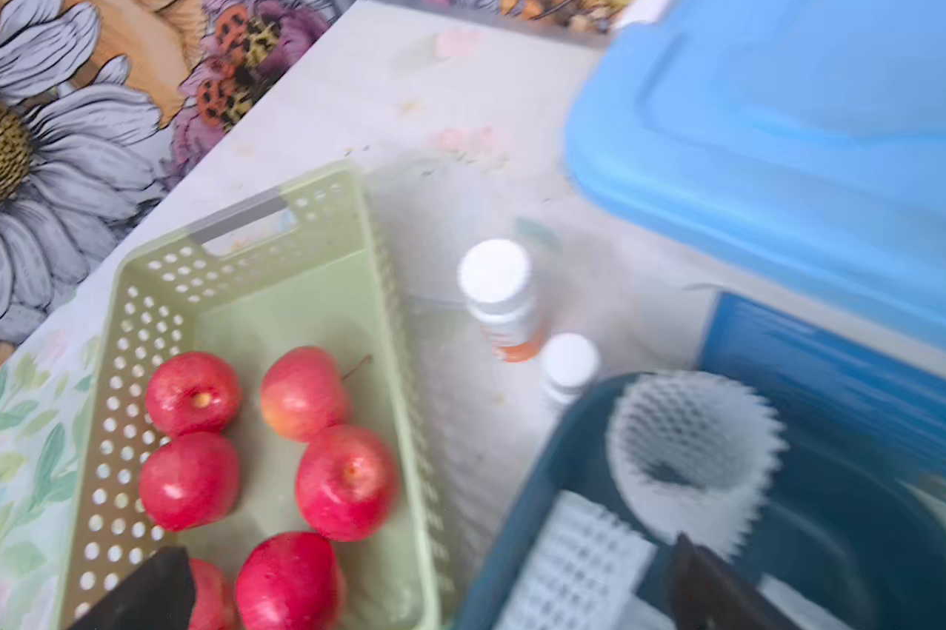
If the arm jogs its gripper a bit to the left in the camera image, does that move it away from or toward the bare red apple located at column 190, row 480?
toward
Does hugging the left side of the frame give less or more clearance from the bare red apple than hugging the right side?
less
